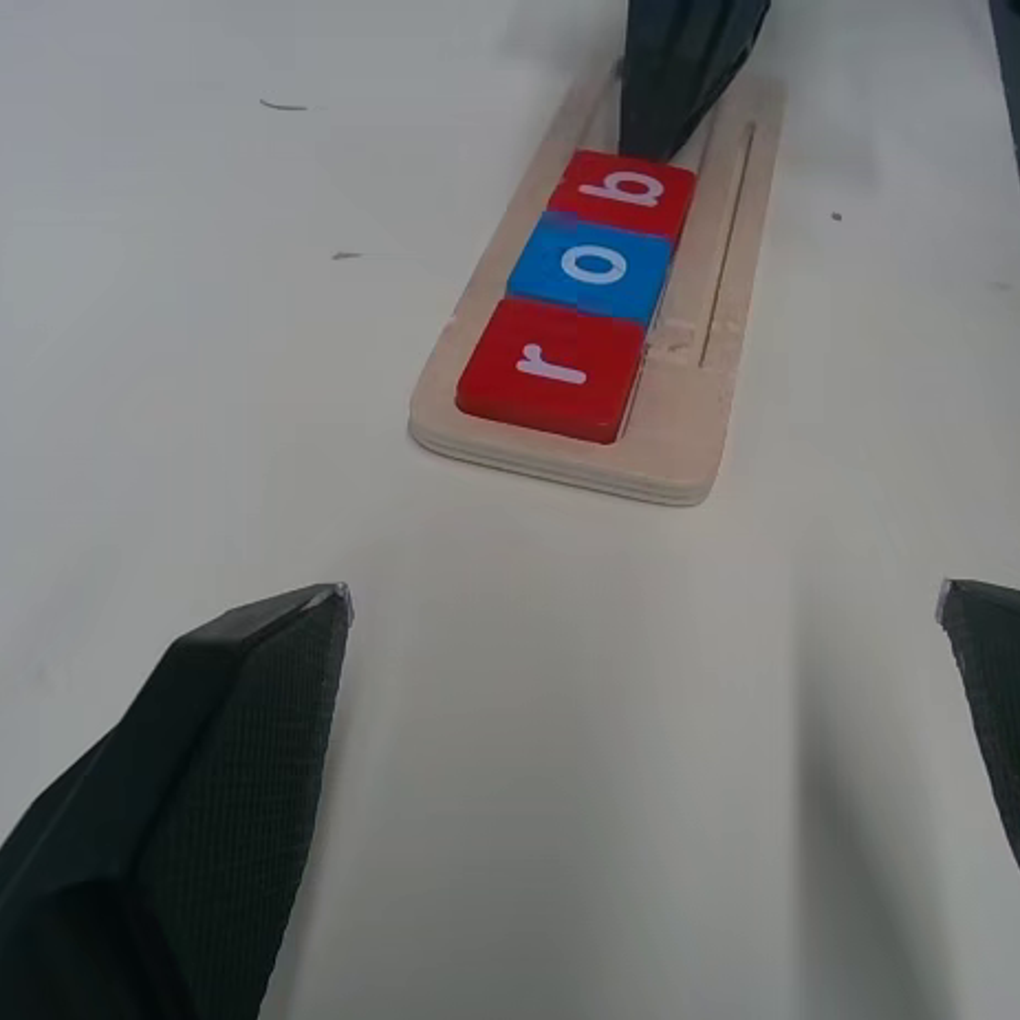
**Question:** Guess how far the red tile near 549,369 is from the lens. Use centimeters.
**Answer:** Looks like 18.2cm.

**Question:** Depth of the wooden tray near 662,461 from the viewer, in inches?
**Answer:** The wooden tray near 662,461 sits about 6.9in away.

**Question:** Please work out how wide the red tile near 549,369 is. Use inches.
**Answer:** Maybe 1.3in.

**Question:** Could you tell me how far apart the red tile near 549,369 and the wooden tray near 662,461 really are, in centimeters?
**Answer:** Estimated: 3.1cm.

